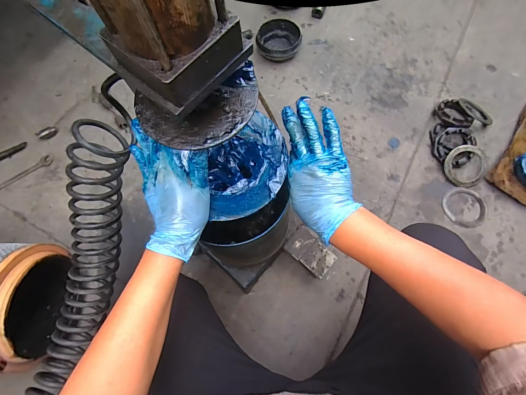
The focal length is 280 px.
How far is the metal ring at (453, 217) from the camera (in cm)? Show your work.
Opposite edges: (441, 207), (486, 207)
True size ≈ 13.2 cm
Size in the image = 486 − 441 = 45 px
Depth = focal length × true size ÷ size in the image = 280 × 13.2 ÷ 45 = 82.1 cm
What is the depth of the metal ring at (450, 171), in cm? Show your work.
Opposite edges: (442, 166), (487, 166)
True size ≈ 13.4 cm
Size in the image = 487 − 442 = 45 px
Depth = focal length × true size ÷ size in the image = 280 × 13.4 ÷ 45 = 83.4 cm
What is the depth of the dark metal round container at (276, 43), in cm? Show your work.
Opposite edges: (255, 40), (301, 40)
True size ≈ 17.1 cm
Size in the image = 301 − 255 = 46 px
Depth = focal length × true size ÷ size in the image = 280 × 17.1 ÷ 46 = 104.1 cm
